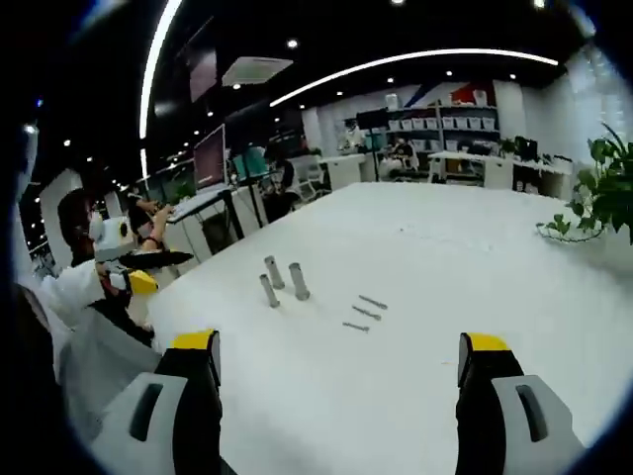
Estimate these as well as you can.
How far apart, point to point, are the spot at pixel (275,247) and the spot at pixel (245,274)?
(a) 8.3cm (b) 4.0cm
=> (a) 8.3cm
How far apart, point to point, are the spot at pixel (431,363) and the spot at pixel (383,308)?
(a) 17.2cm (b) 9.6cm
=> (b) 9.6cm
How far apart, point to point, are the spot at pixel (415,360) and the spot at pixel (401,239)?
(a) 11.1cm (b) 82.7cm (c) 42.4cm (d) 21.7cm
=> (d) 21.7cm
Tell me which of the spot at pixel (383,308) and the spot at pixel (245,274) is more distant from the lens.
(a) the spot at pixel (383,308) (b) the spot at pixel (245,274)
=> (b) the spot at pixel (245,274)
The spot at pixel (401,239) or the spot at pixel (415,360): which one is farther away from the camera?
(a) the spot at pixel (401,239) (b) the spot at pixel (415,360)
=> (a) the spot at pixel (401,239)
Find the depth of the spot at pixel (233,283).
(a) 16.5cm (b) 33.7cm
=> (b) 33.7cm
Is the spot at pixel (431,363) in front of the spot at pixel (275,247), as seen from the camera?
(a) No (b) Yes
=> (b) Yes
